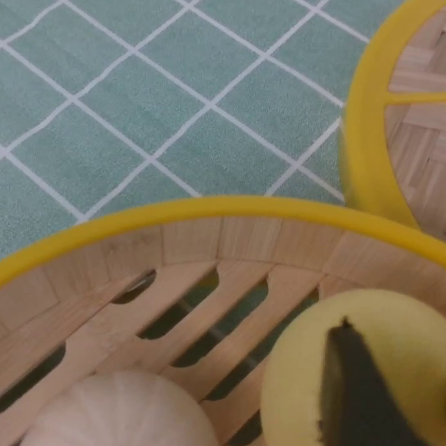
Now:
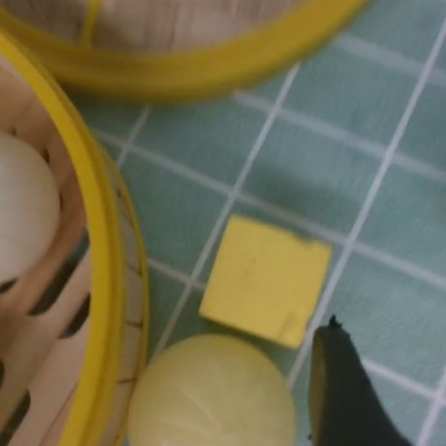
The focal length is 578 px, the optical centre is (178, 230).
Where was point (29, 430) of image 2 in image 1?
out of view
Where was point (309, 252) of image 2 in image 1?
out of view
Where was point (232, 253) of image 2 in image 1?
out of view
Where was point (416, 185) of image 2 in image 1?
out of view
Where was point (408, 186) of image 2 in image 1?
out of view
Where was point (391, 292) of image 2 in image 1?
out of view
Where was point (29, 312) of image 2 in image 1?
out of view
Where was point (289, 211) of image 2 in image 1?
out of view
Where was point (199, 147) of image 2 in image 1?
out of view
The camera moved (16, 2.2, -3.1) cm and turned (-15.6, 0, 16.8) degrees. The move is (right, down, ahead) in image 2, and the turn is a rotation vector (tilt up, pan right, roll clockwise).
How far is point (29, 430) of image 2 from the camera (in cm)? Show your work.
In image 1: out of view, so can't triangulate
Estimated depth: about 18.0 cm
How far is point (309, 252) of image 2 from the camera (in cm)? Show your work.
In image 1: out of view, so can't triangulate
Estimated depth: about 18.1 cm
